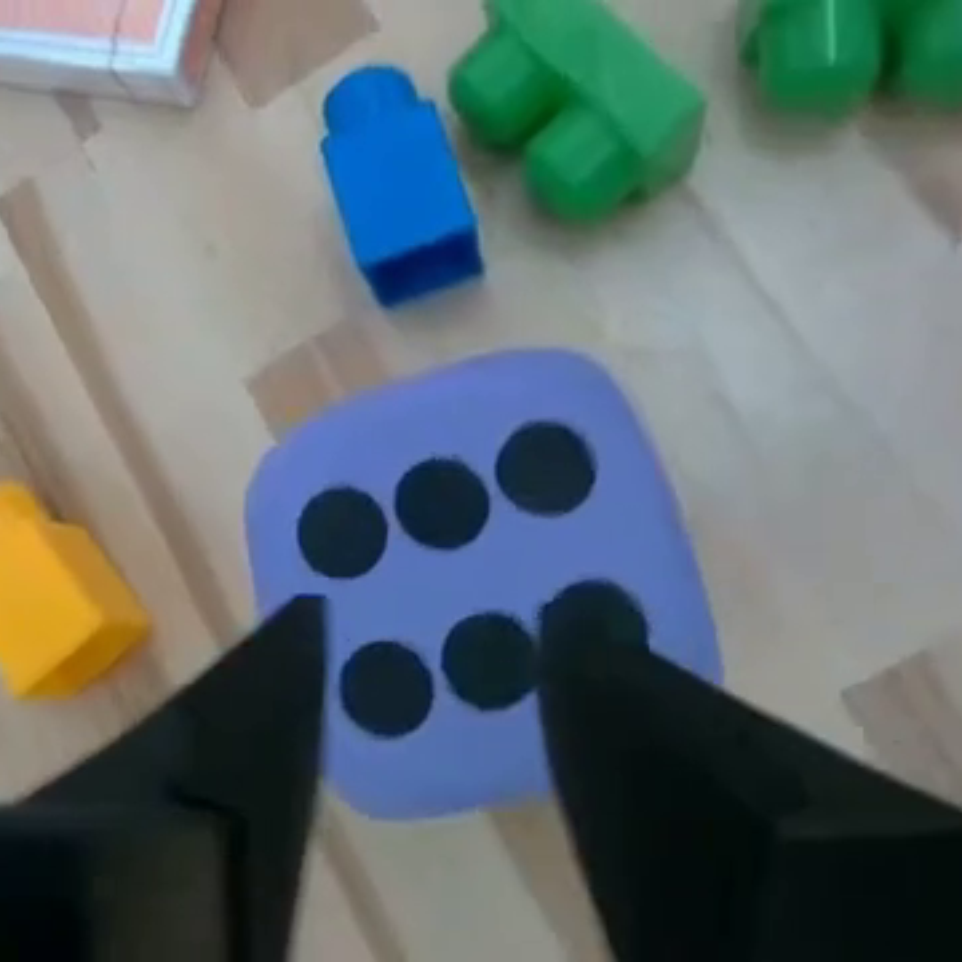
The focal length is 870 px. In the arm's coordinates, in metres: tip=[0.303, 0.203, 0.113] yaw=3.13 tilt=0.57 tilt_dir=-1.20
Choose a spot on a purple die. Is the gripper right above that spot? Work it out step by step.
Purple die: at (479, 573)
Where the gripper would land: (471, 630)
Offset right in the image ≈ 0.002 m
Offset up in the image ≈ 0.010 m
Image right, in the arm's axes = (cos(yaw), sin(yaw)) = (cos(3.13), sin(3.13)) = (-1.000, 0.012)
Image up, in the arm's axes = (-sin(yaw), cos(yaw)) = (-0.012, -1.000)
Move = offset right · image right + offset up · image up = 0.002 · (-1.000, 0.012) + 0.010 · (-0.012, -1.000) = (-0.002, -0.010) m
New position = tip + move = (0.303, 0.203) + (-0.002, -0.010) = (0.301, 0.193) m
Length of the move = √((-0.002)² + (-0.010)²) = 0.010 m
Lined up (within 0.02 m)? 0.010 < 0.02, so yes
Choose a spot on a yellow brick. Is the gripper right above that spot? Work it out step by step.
Yellow brick: at (38, 589)
Where the gripper would land: (471, 630)
Offset right in the image ≈ -0.115 m
Offset up in the image ≈ 0.010 m
Image right, in the arm's axes = (cos(yaw), sin(yaw)) = (cos(3.13), sin(3.13)) = (-1.000, 0.012)
Image up, in the arm's axes = (-sin(yaw), cos(yaw)) = (-0.012, -1.000)
Move = offset right · image right + offset up · image up = -0.115 · (-1.000, 0.012) + 0.010 · (-0.012, -1.000) = (0.115, -0.011) m
New position = tip + move = (0.303, 0.203) + (0.115, -0.011) = (0.418, 0.192) m
Length of the move = √(0.115² + (-0.011)²) = 0.116 m
Lined up (within 0.02 m)? 0.116 ≥ 0.02, so no
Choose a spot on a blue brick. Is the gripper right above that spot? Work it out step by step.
Blue brick: at (399, 193)
Where the gripper would land: (471, 630)
Offset right in the image ≈ -0.021 m
Offset up in the image ≈ 0.108 m
Image right, in the arm's axes = (cos(yaw), sin(yaw)) = (cos(3.13), sin(3.13)) = (-1.000, 0.012)
Image up, in the arm's axes = (-sin(yaw), cos(yaw)) = (-0.012, -1.000)
Move = offset right · image right + offset up · image up = -0.021 · (-1.000, 0.012) + 0.108 · (-0.012, -1.000) = (0.020, -0.108) m
New position = tip + move = (0.303, 0.203) + (0.020, -0.108) = (0.323, 0.095) m
Length of the move = √(0.020² + (-0.108)²) = 0.110 m
Lined up (within 0.02 m)? 0.110 ≥ 0.02, so no
